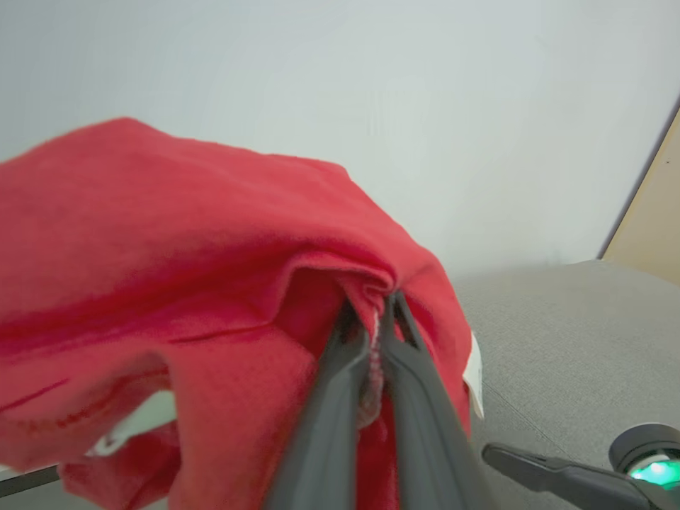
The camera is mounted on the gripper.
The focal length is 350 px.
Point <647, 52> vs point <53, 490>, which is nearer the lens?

point <53, 490>

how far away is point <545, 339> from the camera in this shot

22.0 inches

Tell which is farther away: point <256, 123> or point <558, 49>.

point <558, 49>

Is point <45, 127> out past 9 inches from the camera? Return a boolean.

true

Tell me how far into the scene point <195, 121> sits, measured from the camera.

17.9 inches

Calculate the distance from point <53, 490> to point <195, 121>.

23.8 inches

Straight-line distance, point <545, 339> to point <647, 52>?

39.8 inches

